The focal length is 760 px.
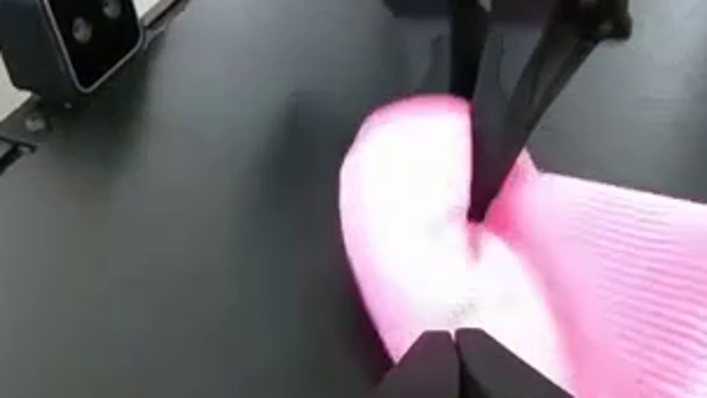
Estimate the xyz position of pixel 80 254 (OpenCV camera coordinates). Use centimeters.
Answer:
(-8.1, 1.7, 22.9)

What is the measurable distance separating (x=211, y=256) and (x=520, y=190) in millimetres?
93

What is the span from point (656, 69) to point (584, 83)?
0.033 meters

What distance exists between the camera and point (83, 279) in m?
0.222

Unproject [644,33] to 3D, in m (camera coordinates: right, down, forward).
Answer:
(0.123, -0.069, 0.319)

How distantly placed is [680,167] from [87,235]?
196 mm

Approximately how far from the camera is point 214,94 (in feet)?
0.933

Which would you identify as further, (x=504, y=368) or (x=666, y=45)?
(x=666, y=45)

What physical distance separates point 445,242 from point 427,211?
0.036ft

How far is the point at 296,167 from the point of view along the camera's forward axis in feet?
0.840

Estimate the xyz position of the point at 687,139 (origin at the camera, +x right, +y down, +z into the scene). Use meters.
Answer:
(0.119, -0.021, 0.269)

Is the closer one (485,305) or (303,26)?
(485,305)

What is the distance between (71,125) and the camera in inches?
10.69

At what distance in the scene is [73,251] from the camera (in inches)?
9.02

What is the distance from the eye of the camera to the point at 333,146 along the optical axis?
264 millimetres

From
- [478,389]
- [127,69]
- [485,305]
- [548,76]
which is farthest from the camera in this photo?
[127,69]

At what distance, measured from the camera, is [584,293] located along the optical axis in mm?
188

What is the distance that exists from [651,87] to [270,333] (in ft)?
0.588

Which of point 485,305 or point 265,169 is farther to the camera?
point 265,169

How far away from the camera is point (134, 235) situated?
23.4 centimetres

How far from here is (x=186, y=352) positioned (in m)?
0.204

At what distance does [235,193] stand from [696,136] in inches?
6.46

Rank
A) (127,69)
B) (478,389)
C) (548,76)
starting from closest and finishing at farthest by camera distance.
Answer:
(478,389) < (548,76) < (127,69)
